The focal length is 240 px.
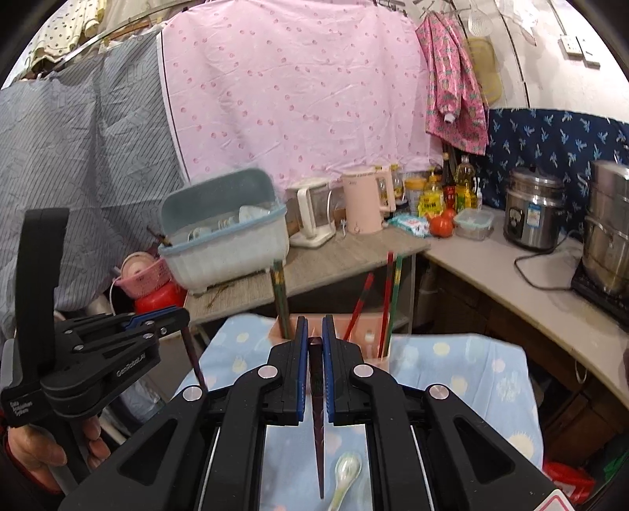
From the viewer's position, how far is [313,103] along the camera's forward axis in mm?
801

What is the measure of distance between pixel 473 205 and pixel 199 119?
1.160 m

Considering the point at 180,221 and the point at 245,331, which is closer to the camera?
the point at 245,331

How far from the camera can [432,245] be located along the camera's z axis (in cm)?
78.1

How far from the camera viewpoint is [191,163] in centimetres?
76.0

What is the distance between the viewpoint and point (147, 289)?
709 millimetres

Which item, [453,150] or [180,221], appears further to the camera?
[453,150]

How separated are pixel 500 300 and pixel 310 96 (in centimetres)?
93.6

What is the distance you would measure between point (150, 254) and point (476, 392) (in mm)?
1043

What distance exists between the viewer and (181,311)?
7.25 inches

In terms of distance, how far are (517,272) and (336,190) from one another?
0.754 metres

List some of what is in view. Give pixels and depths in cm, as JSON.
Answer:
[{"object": "holder", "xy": [370, 334], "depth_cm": 38.2}, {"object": "white ceramic spoon", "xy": [346, 472], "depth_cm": 25.7}]

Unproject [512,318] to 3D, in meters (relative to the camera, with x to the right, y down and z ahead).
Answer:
(0.562, 0.153, 0.521)

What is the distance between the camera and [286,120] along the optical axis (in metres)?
0.795

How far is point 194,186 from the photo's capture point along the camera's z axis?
67.4 cm

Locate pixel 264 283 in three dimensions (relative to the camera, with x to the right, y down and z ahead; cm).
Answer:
(-15.1, 5.6, 70.1)

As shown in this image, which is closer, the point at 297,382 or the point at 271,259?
the point at 297,382

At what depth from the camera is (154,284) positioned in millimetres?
725
